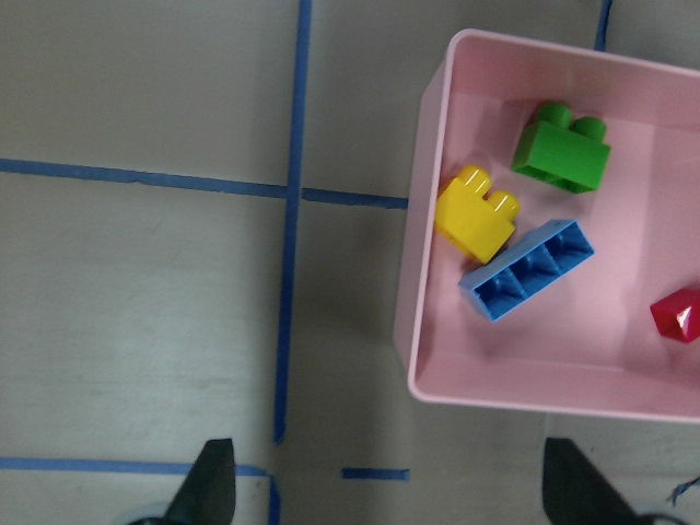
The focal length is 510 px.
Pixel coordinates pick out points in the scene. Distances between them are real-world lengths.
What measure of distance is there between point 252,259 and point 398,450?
20.7 centimetres

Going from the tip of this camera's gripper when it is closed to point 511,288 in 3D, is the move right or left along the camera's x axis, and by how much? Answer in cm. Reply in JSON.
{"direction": "right", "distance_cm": 10.9}

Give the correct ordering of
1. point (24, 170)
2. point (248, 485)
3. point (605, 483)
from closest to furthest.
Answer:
point (605, 483)
point (24, 170)
point (248, 485)

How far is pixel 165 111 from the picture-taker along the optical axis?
0.395 m

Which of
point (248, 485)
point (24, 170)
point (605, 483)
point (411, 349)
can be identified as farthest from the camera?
point (248, 485)

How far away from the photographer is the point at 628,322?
45.2cm

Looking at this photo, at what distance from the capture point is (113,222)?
0.398 metres

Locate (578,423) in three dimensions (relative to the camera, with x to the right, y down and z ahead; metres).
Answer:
(0.204, 0.144, 0.458)

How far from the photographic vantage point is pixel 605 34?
0.427m

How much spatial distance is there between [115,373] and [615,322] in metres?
0.428

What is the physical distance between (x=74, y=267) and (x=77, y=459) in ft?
0.517

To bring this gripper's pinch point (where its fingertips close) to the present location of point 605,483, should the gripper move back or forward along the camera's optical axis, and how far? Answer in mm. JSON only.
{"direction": "back", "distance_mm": 42}

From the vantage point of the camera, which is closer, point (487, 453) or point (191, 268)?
point (191, 268)

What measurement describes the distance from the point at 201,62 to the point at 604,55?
0.288 meters

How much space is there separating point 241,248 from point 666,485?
0.449 meters

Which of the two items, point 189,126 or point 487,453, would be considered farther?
point 487,453

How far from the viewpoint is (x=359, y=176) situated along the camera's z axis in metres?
0.415

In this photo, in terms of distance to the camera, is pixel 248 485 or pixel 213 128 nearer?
pixel 213 128

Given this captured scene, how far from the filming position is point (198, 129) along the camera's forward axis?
1.308 feet

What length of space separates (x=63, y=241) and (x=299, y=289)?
0.186 m

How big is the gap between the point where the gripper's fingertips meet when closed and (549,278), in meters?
0.266

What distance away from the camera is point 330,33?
40.2 centimetres

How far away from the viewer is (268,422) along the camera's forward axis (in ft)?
1.399

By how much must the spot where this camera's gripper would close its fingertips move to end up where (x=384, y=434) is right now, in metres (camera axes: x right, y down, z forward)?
(0.015, 0.090, 0.278)

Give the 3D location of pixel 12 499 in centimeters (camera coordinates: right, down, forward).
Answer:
(-27.6, 19.1, 40.9)

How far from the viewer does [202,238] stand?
1.334 feet

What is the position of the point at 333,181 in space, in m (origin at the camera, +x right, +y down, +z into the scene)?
(-0.016, -0.068, 0.413)
